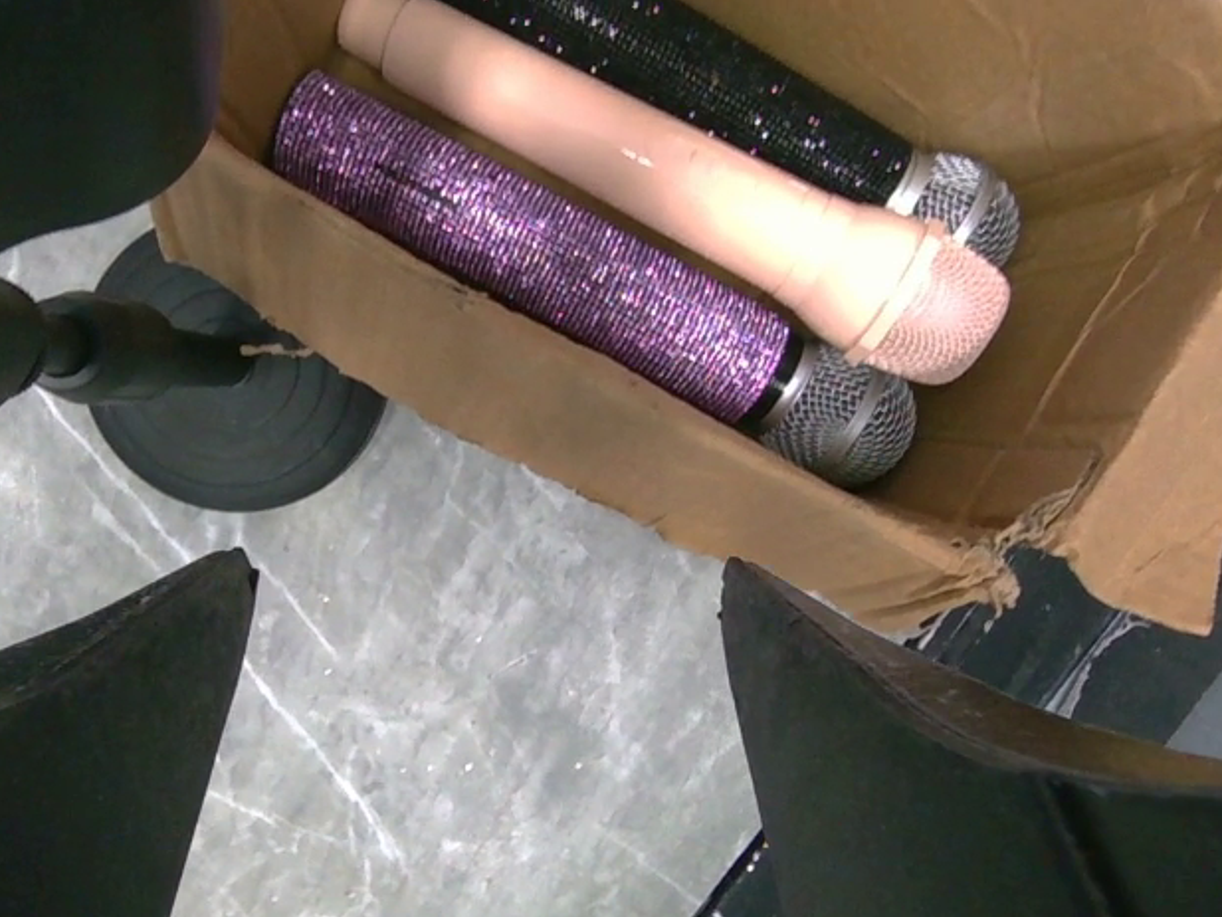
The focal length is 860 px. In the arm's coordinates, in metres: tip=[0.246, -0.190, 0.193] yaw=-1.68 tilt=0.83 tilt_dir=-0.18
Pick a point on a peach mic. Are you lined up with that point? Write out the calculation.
Peach mic: pixel (896, 296)
Where the gripper would land if lowered straight down: (468, 490)
Gap right in the image ≈ 0.123 m
Gap up in the image ≈ 0.065 m
Image right, in the arm's axes = (cos(yaw), sin(yaw)) = (cos(-1.68), sin(-1.68)) = (-0.109, -0.994)
Image up, in the arm's axes = (-sin(yaw), cos(yaw)) = (0.994, -0.109)
Move = gap right · image right + gap up · image up = 0.123 · (-0.109, -0.994) + 0.065 · (0.994, -0.109) = (0.051, -0.129) m
Goal = tip + move = (0.246, -0.190) + (0.051, -0.129) = (0.297, -0.319) m
Distance to move = √(0.051² + (-0.129)²) = 0.139 m
Lined up (within 0.02 m)? 0.139 ≥ 0.02, so no
